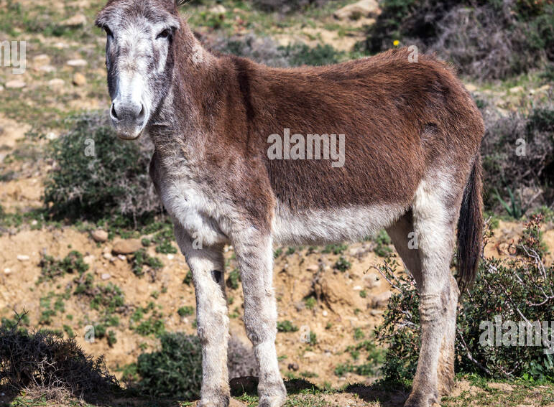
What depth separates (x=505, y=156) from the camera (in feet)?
31.3

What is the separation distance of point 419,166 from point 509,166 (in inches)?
165

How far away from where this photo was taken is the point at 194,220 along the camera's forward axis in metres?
5.40

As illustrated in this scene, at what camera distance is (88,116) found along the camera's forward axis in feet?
34.9

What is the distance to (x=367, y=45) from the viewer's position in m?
13.5

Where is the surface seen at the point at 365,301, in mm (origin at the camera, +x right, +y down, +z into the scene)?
(977, 1086, 8878)

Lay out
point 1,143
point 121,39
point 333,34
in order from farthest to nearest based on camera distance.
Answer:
point 333,34, point 1,143, point 121,39

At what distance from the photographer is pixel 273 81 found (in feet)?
19.1

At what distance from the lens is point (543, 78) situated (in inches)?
457

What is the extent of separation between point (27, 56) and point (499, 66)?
7.46m

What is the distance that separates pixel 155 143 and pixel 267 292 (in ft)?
4.16

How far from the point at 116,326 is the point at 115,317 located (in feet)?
0.36

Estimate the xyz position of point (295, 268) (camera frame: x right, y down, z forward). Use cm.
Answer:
(22, 74, 926)

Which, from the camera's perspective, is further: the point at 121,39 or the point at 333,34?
the point at 333,34

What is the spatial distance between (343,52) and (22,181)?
5.65 m

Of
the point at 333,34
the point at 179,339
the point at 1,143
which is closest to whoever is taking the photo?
the point at 179,339

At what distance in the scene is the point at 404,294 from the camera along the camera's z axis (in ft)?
22.9

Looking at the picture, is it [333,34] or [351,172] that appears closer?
[351,172]

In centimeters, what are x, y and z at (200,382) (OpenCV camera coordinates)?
(-75, 175, 792)

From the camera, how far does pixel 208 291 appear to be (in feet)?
18.4

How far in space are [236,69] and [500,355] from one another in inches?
124

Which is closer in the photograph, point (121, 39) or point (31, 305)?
point (121, 39)

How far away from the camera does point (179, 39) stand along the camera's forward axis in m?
5.44
